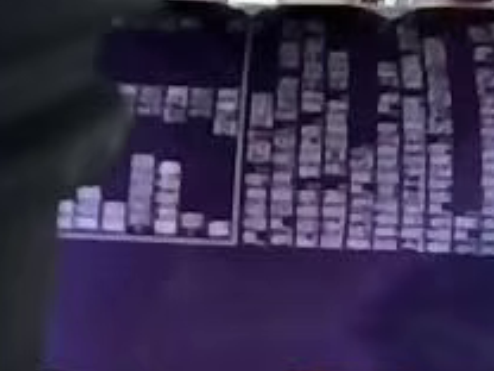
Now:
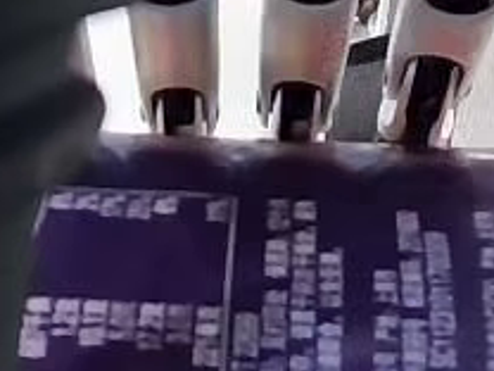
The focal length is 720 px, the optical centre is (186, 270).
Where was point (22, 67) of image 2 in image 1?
on the gripper
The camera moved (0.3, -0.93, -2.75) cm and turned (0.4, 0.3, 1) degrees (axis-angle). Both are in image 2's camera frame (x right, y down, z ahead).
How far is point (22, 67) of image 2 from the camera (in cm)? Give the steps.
Match in image 1: it moves with the camera, so can't triangulate
Estimated depth ≈ 5.4 cm
